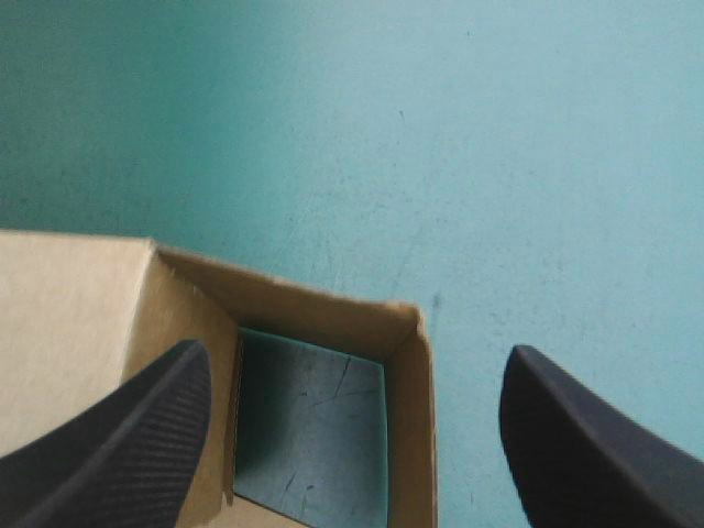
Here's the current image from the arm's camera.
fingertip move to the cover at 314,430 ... 3 cm left, 17 cm down, 19 cm forward
